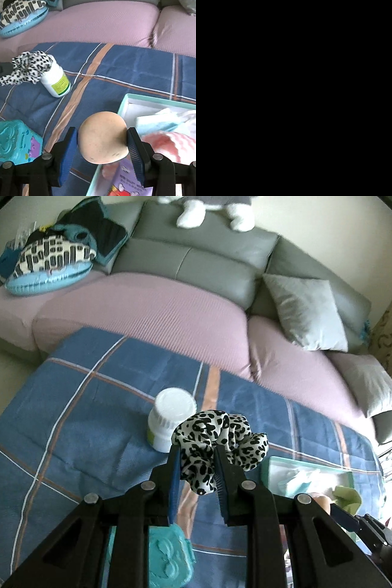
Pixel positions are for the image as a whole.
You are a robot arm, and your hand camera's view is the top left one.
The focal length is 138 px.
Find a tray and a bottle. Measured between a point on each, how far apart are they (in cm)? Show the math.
Tray: pixel (184, 104), depth: about 21.2 cm
Bottle: pixel (56, 80), depth: about 28.8 cm
Offset in the image plane: about 25.3 cm
Depth offset = 28.8 - 21.2 = 7.6 cm
Distance = sqrt(offset in the image plane^2 + depth offset^2) = sqrt(25.3^2 + 7.6^2) = 26.4 cm
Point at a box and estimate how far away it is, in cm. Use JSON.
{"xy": [127, 102], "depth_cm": 26.6}
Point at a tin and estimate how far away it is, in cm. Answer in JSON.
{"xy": [15, 142], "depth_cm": 18.3}
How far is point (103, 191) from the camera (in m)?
0.18
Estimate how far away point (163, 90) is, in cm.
27.2
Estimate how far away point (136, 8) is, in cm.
62.1
